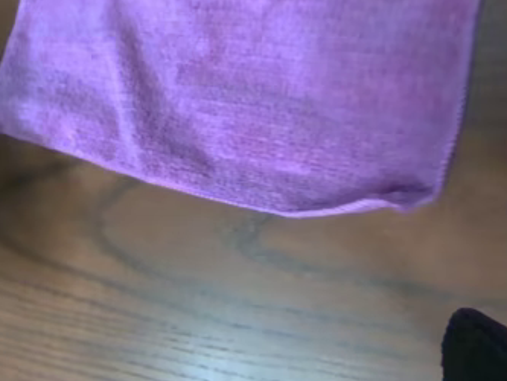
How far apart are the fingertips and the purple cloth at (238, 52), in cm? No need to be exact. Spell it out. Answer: twenty centimetres
